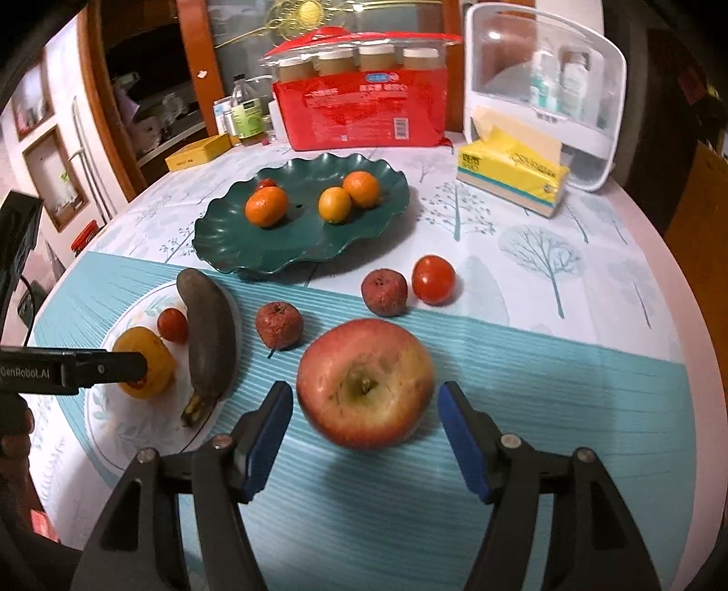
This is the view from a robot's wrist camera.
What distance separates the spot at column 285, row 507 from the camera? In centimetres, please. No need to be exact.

About 12cm.

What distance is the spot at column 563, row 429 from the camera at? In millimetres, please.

About 128mm.

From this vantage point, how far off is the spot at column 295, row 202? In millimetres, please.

About 301mm.

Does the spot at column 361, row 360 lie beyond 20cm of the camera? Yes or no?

No.

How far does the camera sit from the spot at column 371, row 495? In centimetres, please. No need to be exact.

About 12cm.

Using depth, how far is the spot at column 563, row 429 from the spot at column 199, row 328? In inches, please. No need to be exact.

About 10in.

